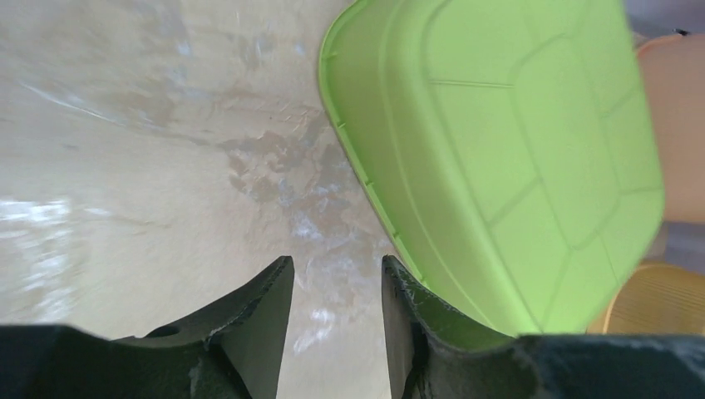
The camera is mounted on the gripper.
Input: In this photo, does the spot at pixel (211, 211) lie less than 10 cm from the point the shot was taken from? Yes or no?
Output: No
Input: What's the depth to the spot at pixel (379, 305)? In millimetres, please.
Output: The camera is 311 mm from the spot at pixel (379, 305).
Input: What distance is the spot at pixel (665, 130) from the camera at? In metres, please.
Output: That's 0.367 m.
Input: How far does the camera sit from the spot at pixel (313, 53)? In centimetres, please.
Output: Approximately 26.3 cm.
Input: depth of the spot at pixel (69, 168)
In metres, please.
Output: Roughly 0.204 m from the viewpoint.
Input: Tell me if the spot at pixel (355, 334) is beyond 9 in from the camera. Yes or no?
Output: Yes
